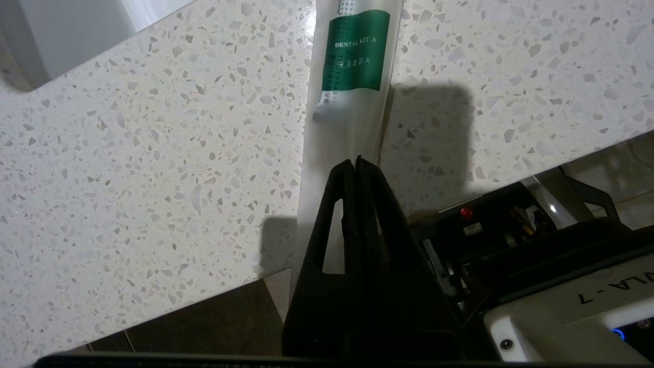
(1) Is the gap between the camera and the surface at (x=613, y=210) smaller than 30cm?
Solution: No
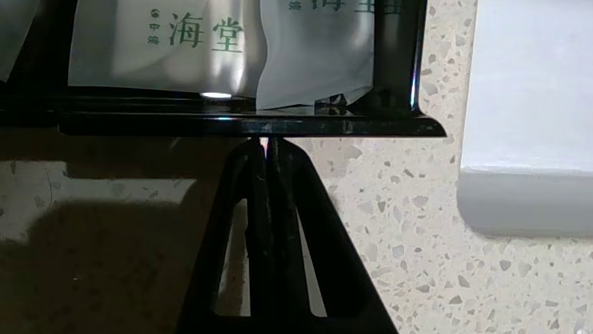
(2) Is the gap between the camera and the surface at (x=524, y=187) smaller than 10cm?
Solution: No
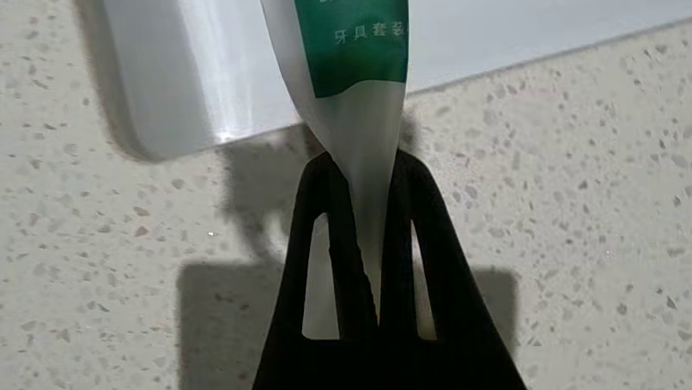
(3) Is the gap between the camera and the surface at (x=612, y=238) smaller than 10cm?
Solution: No
